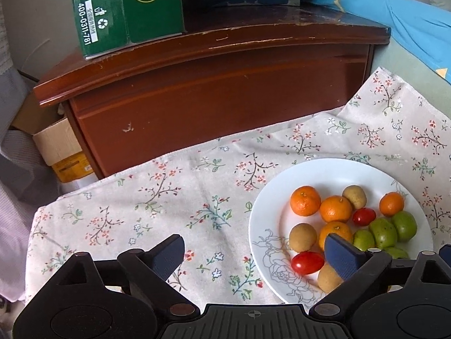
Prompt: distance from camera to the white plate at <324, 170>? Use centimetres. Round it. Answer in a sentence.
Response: The distance from the camera to the white plate at <324, 170> is 30 cm.

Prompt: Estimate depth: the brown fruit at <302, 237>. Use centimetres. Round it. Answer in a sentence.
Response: In this image, the depth of the brown fruit at <302, 237> is roughly 22 cm.

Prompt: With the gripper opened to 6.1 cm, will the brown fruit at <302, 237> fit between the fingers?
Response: yes

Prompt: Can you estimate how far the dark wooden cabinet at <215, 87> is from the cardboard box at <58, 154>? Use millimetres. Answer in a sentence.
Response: The real-world distance between the cardboard box at <58, 154> and the dark wooden cabinet at <215, 87> is approximately 329 mm.

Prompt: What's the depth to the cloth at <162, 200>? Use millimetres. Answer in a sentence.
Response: The camera sees the cloth at <162, 200> at a depth of 284 mm.

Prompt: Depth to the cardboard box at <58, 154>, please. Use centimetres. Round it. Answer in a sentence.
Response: In this image, the depth of the cardboard box at <58, 154> is roughly 35 cm.

